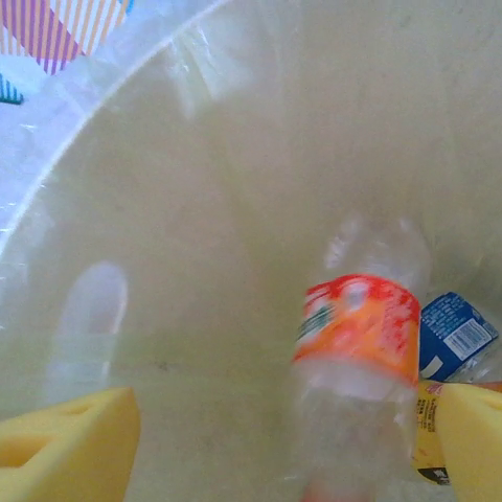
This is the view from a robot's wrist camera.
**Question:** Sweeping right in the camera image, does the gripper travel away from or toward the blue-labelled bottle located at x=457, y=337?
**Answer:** Toward.

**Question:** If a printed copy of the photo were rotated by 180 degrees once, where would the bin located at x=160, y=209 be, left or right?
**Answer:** Right.

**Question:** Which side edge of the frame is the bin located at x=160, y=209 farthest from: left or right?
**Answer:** Right.

